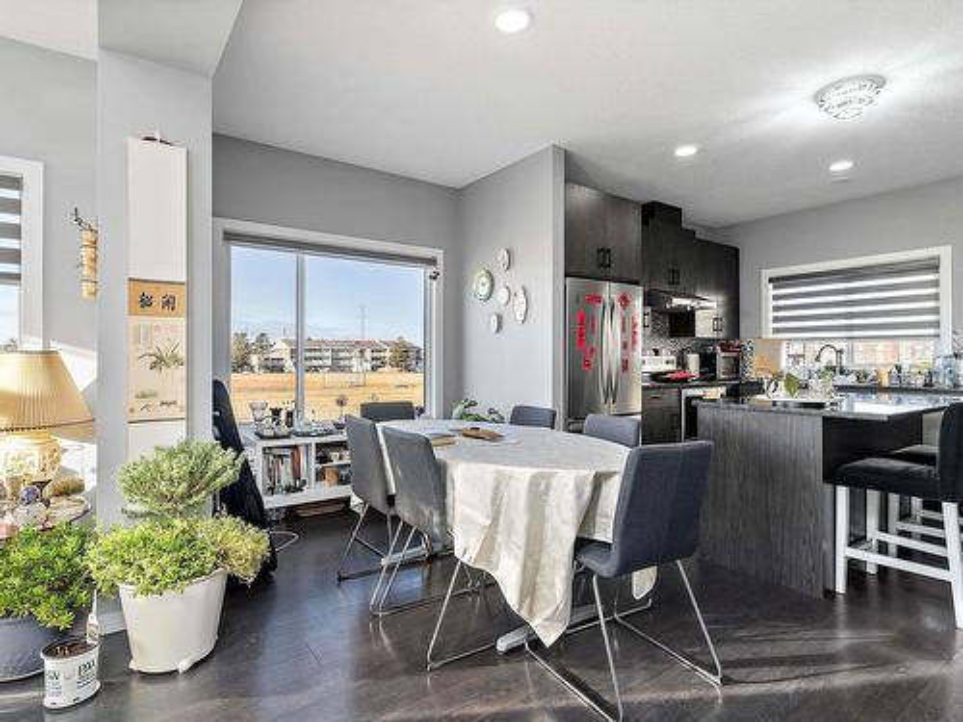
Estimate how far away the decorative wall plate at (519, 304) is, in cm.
422.7
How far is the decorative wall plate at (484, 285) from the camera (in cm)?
458.8
